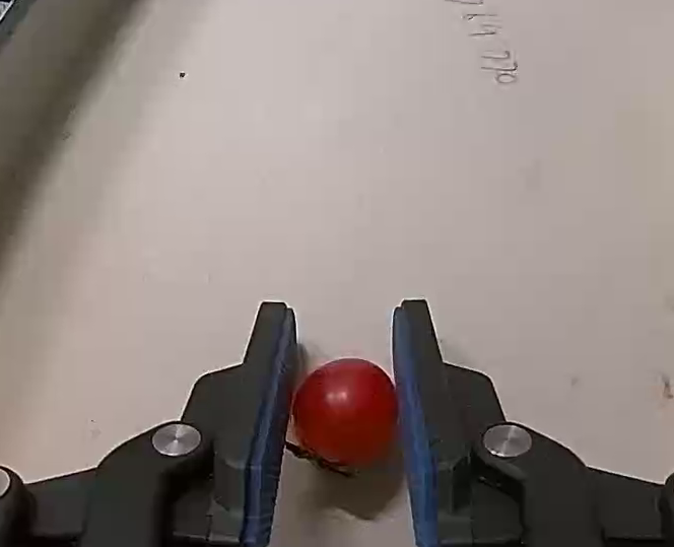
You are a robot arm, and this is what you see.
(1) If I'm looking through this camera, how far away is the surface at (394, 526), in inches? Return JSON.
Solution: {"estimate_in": 4.8}
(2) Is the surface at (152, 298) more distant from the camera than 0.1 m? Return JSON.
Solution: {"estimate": true}
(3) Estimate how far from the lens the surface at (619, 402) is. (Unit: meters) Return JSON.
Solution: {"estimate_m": 0.128}
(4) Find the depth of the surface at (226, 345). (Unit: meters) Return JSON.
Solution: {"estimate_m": 0.135}
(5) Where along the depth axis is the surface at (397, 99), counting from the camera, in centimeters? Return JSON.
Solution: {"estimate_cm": 15.5}
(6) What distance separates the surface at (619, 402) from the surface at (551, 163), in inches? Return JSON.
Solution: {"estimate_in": 2.4}
